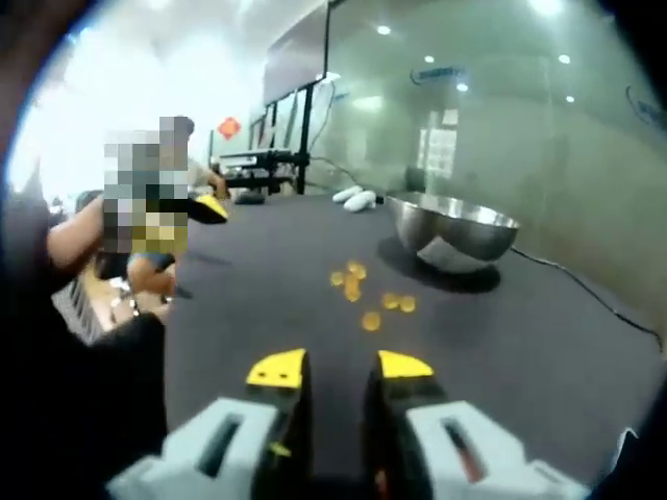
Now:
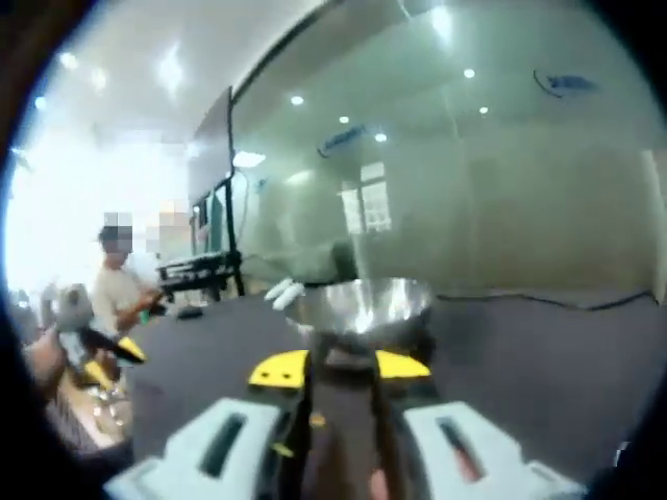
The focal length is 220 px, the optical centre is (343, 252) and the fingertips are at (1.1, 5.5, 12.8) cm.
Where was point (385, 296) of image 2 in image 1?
[469, 217]
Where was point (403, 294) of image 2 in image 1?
[487, 220]
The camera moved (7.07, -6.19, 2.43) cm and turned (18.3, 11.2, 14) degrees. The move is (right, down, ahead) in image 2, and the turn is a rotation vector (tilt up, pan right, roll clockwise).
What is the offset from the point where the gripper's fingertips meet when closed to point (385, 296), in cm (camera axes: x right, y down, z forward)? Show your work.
In image 1: (469, 217)
Lens distortion: too large to triangulate
Depth ≈ 34.7 cm
Right of the camera ≈ 6.8 cm
Down from the camera ≈ 7.1 cm
Offset = (right, down, depth) - fingertips = (6.8, 7.1, 34.7) - (1.1, 5.5, 12.8) = (5.7, 1.6, 21.9) cm
Would closing now pinch that exact spot? no
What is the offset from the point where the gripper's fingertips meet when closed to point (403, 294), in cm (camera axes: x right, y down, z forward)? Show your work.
In image 1: (487, 220)
Lens distortion: too large to triangulate
Depth ≈ 32.8 cm
Right of the camera ≈ 9.4 cm
Down from the camera ≈ 6.5 cm
Offset = (right, down, depth) - fingertips = (9.4, 6.5, 32.8) - (1.1, 5.5, 12.8) = (8.3, 1.0, 20.0) cm
Would closing now pinch that exact spot? no
